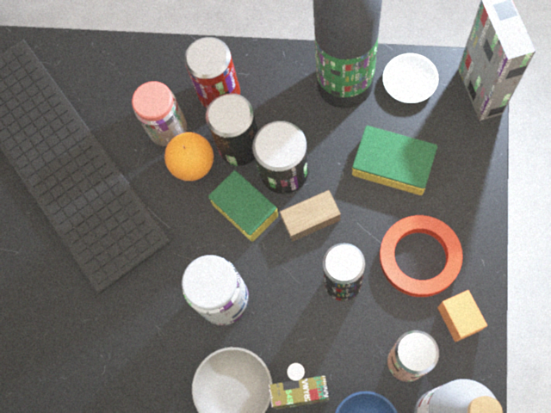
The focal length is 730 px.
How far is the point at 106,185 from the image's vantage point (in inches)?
43.47

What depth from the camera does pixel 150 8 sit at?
2052 mm

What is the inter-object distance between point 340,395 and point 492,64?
496mm

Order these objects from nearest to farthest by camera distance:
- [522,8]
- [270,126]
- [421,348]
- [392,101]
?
1. [421,348]
2. [270,126]
3. [392,101]
4. [522,8]

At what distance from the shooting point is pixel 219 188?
1.064 metres

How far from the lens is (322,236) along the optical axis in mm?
1072

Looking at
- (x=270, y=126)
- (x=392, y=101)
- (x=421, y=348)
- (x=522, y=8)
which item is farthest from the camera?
(x=522, y=8)

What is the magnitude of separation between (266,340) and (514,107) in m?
1.144

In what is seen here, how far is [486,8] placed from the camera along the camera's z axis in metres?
0.948

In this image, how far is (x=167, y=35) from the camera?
1193mm

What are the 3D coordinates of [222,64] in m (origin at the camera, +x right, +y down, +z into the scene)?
(-0.075, -0.202, 1.032)

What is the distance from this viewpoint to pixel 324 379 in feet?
3.022

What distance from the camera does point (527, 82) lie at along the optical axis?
1896 mm

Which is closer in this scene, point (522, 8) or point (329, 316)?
point (329, 316)

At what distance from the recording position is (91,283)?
1064mm

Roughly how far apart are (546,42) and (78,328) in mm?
1458

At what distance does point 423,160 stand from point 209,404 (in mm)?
460

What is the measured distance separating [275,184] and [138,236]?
0.712 feet

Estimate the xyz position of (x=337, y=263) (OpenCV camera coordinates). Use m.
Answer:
(0.079, 0.072, 0.921)

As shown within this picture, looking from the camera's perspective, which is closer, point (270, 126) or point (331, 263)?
point (331, 263)

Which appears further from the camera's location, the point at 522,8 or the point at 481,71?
the point at 522,8

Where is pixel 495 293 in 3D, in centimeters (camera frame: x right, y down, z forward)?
(31.0, 12.3, 102.7)

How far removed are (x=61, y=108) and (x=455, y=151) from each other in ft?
2.019
